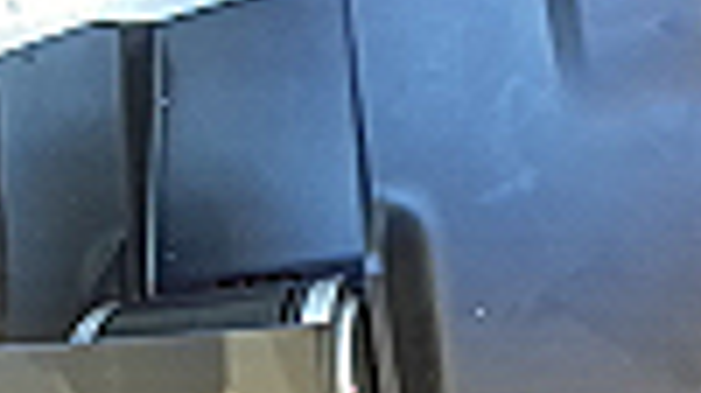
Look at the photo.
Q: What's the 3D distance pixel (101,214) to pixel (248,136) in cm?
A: 13.4
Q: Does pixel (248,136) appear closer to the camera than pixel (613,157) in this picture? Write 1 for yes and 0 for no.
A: 0
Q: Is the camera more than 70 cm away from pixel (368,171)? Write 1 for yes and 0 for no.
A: 0
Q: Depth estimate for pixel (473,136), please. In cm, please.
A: 41.9
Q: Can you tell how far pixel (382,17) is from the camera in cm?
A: 46.1
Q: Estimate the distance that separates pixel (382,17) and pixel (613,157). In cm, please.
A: 18.2
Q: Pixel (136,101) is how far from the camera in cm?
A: 52.7
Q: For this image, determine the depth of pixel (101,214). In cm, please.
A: 49.6
